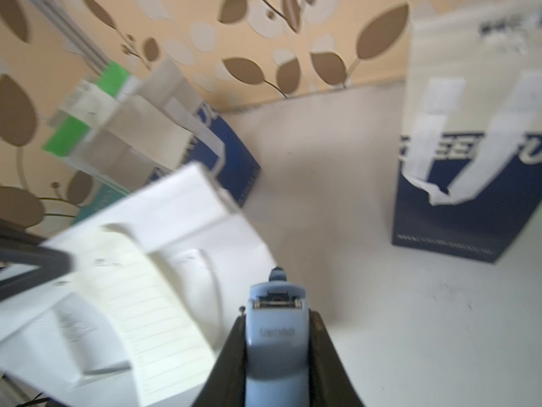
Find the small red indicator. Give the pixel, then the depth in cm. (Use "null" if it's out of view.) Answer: null
